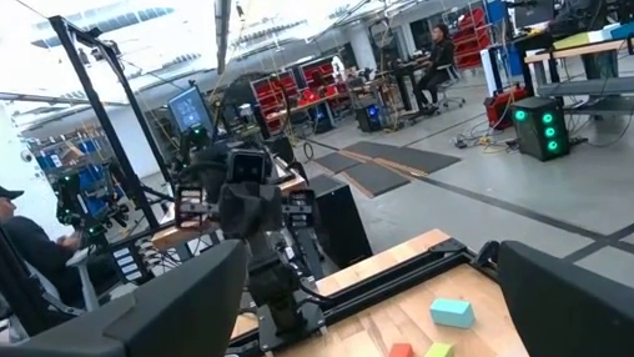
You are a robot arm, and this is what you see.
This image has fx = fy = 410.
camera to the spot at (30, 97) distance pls 14.8 ft
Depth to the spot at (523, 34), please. 13.0 ft
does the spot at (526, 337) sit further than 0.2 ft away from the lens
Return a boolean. true
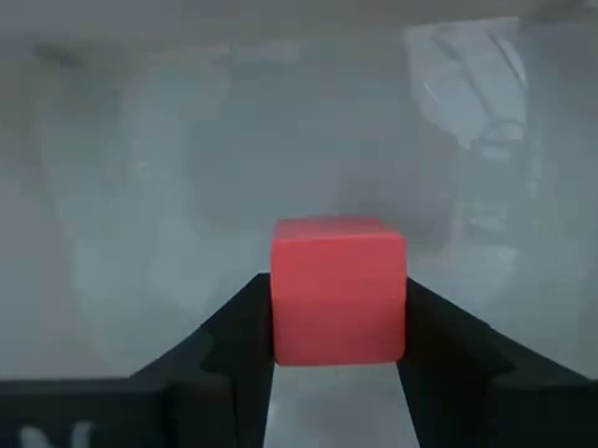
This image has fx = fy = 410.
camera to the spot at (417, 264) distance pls 0.4 ft
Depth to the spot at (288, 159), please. 0.4 ft
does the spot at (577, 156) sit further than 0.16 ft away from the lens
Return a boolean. true
